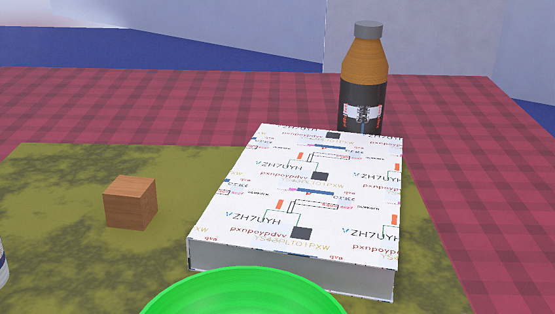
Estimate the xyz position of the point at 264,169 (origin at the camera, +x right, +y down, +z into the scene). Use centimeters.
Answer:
(-1.3, 1.2, 51.6)

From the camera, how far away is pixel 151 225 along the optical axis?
0.481m

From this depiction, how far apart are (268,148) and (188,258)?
6.87 inches

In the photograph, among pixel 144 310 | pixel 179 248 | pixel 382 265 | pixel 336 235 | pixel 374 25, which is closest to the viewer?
pixel 144 310

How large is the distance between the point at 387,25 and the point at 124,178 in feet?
7.925

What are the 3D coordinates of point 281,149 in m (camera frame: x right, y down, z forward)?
(0.004, -0.008, 0.555)

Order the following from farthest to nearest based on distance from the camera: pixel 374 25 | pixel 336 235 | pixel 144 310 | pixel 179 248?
1. pixel 374 25
2. pixel 179 248
3. pixel 336 235
4. pixel 144 310

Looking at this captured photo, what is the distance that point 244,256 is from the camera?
40.9 cm

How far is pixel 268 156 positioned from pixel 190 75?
14.91 inches

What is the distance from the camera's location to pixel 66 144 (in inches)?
24.71

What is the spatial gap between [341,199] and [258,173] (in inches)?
3.44

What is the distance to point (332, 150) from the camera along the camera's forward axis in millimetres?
555

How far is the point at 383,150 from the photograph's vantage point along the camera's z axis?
1.827 feet

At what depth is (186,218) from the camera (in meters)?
0.492

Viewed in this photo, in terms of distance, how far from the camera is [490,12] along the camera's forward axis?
8.729 feet

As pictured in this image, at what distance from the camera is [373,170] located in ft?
1.696

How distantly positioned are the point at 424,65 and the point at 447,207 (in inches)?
94.67

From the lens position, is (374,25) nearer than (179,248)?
No

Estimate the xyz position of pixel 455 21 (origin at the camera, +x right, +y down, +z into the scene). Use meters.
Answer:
(0.892, -0.682, 2.683)

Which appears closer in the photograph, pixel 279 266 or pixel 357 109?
pixel 279 266

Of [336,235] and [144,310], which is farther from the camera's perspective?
[336,235]

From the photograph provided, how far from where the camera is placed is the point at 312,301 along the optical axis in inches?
14.22

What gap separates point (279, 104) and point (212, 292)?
422mm
